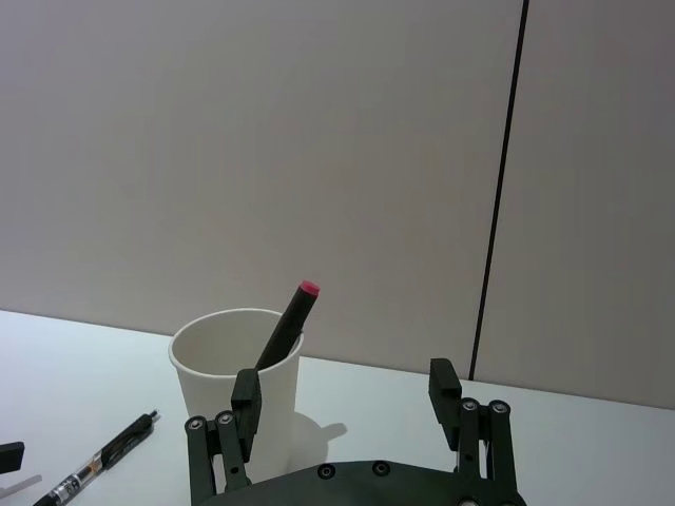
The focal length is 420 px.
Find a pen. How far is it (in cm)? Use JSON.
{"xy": [289, 326], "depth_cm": 28.0}
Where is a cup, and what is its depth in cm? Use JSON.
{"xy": [218, 345], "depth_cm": 31.0}
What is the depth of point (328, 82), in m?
0.349
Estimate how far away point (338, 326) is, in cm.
43.5
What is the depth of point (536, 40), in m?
0.302
